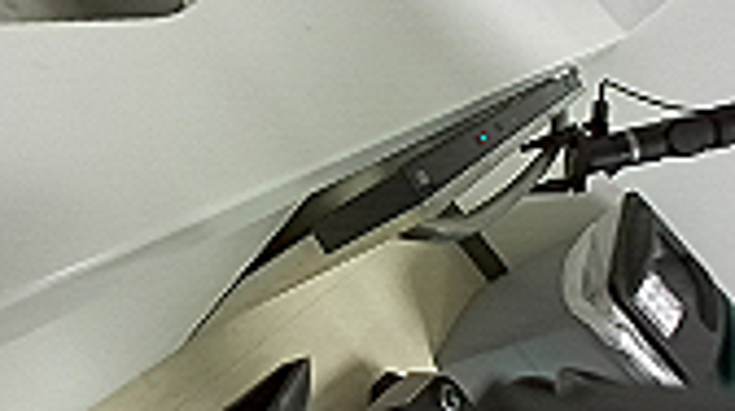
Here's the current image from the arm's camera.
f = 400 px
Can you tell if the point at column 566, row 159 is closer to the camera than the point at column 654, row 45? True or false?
true
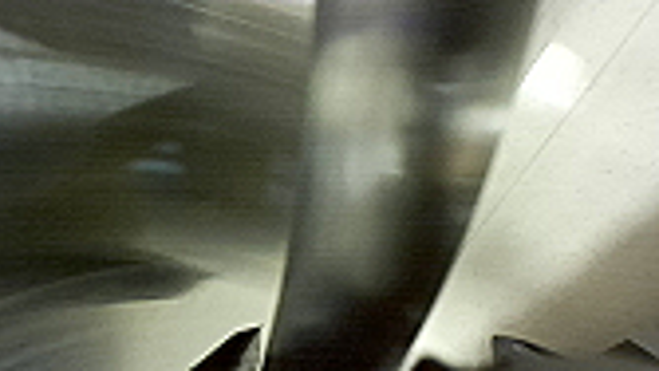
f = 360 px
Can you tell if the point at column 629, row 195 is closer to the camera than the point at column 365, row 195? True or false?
false
